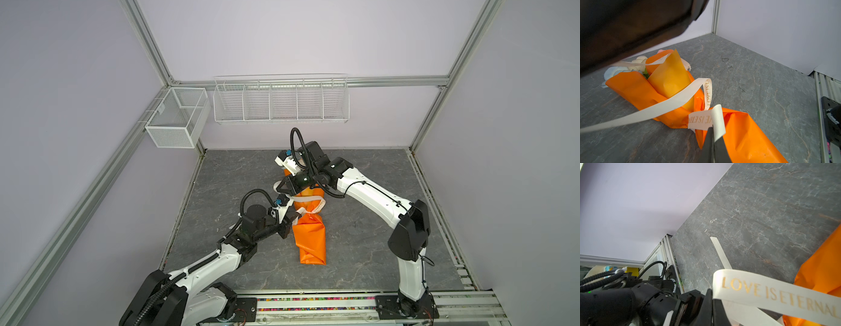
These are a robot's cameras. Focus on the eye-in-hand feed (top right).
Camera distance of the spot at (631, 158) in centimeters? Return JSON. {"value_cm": 19.0}
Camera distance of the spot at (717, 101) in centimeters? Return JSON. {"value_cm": 30.8}
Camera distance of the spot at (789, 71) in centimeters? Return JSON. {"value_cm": 49.3}
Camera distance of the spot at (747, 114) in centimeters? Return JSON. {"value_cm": 19.3}
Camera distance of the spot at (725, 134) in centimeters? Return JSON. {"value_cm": 17.3}
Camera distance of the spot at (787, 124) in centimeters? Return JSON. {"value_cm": 28.2}
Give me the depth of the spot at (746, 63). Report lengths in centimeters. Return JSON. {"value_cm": 48.8}
